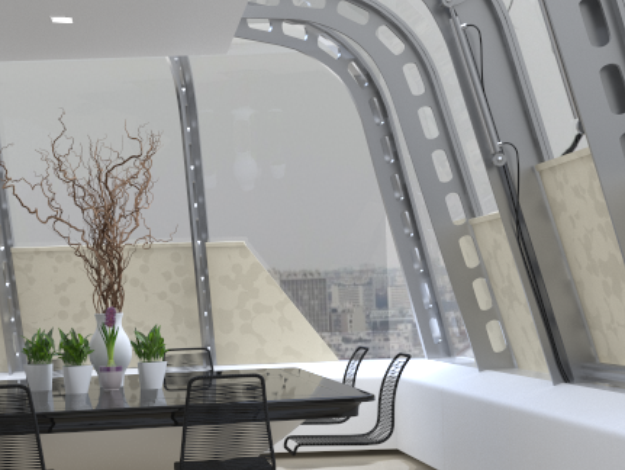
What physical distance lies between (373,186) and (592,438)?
190 inches

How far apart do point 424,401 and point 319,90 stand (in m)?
2.61

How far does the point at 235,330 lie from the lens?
1052cm

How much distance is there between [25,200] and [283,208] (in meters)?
2.03

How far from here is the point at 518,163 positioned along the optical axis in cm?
681

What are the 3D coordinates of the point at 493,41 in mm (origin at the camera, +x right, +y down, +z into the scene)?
(970, -1032, 6903)

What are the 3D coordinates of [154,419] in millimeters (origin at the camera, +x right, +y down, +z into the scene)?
(-744, 876, 6147)

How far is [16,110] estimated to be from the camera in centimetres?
1032

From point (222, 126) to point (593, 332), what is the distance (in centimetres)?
427

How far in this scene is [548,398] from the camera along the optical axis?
21.8 feet

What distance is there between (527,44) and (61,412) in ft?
9.72

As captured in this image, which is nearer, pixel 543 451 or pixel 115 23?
pixel 543 451

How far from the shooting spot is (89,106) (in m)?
10.3

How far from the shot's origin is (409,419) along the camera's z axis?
372 inches

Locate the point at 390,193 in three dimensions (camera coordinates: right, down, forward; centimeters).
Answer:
(61, -32, 1002)

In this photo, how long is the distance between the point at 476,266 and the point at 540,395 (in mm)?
1824

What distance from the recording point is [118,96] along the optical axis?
33.5 feet

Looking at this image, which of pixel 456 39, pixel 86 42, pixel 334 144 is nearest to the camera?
pixel 456 39

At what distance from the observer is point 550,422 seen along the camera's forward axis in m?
6.22

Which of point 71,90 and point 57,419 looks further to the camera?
point 71,90

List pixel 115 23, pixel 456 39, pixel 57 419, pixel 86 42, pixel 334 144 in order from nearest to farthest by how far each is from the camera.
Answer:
pixel 57 419
pixel 456 39
pixel 115 23
pixel 86 42
pixel 334 144

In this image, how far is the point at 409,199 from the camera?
33.2 feet

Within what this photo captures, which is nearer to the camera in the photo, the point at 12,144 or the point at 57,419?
the point at 57,419
